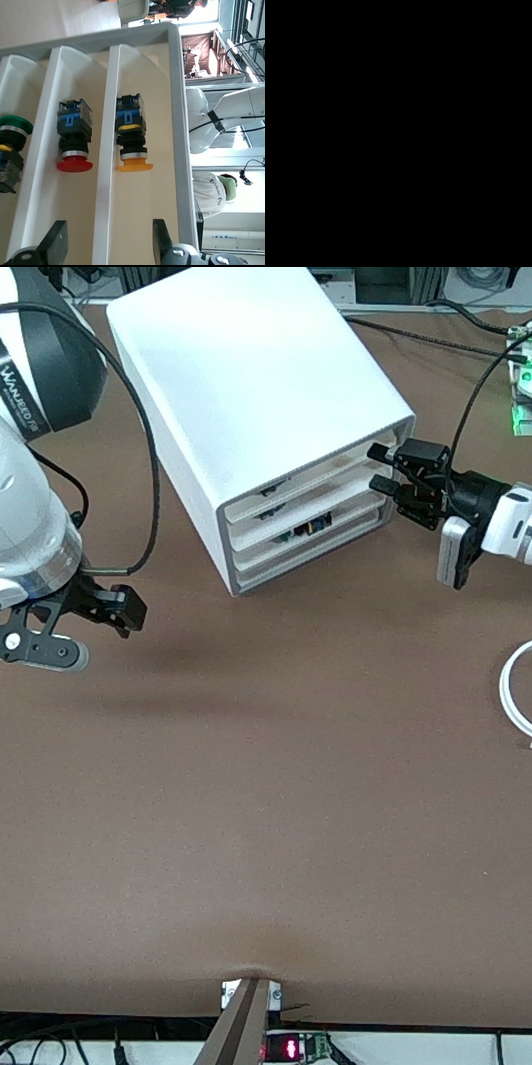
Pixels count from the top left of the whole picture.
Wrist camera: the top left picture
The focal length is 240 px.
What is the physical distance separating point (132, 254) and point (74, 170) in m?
0.103

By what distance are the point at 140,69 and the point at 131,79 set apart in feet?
0.051

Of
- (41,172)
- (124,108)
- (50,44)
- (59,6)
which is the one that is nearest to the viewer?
(41,172)

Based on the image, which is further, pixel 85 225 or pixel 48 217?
pixel 85 225

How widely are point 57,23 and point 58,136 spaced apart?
452 mm

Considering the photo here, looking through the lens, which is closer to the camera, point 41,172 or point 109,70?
point 41,172

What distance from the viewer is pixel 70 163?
246 millimetres

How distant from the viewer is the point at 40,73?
0.300 metres

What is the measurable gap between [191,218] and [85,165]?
127mm

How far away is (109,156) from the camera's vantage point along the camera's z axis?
20.7 cm

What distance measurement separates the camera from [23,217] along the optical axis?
7.46 inches

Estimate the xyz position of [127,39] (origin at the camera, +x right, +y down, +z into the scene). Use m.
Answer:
(-0.006, -0.101, 0.263)

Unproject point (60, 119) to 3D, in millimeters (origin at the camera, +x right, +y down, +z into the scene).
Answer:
(-77, -14, 258)

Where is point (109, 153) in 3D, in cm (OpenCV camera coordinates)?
(-2.0, 1.8, 20.8)

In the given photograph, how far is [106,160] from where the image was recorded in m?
0.206

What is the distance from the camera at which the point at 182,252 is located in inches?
4.41

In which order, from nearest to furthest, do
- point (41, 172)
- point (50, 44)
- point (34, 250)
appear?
point (34, 250) → point (41, 172) → point (50, 44)

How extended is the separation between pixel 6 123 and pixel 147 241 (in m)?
0.189

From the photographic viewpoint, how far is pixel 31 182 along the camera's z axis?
0.664 feet

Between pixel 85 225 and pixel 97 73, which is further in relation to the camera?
pixel 97 73

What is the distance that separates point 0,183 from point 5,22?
1.020 ft

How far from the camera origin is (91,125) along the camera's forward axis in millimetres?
279

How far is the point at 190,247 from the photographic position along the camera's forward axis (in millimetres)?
132
